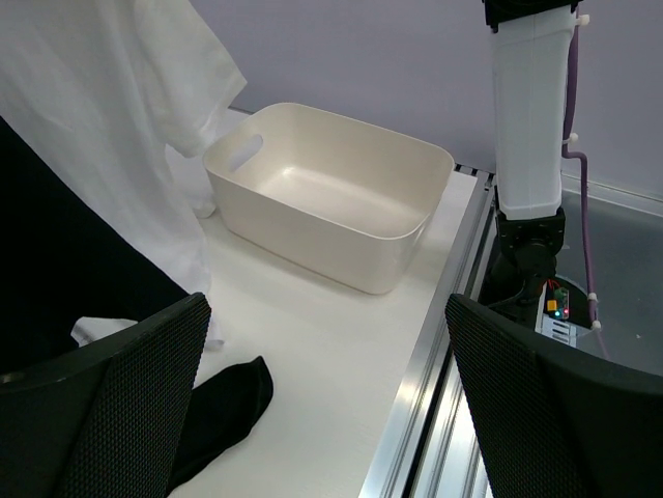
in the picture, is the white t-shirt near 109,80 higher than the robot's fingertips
Yes.
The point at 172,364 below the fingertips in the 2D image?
Yes.
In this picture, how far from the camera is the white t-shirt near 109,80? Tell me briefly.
Approximately 413 mm.
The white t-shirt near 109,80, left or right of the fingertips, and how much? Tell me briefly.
232 mm to the left to line up with the white t-shirt near 109,80.
